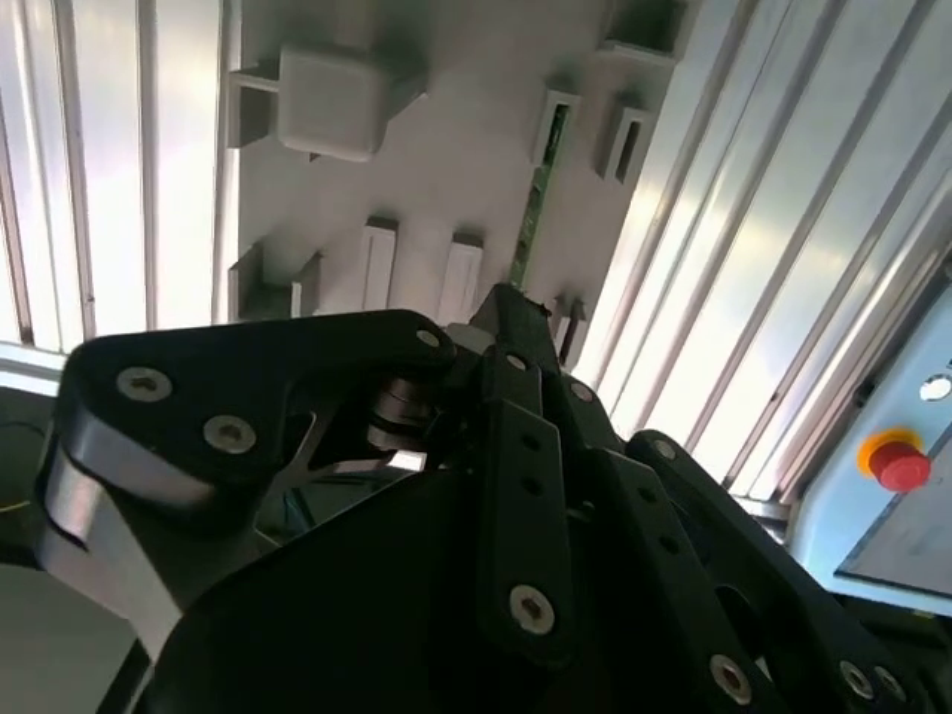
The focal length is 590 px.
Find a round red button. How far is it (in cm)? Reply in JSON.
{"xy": [900, 467], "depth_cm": 33.8}
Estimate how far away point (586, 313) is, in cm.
34.8
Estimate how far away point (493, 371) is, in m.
0.117
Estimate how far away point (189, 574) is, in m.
0.068
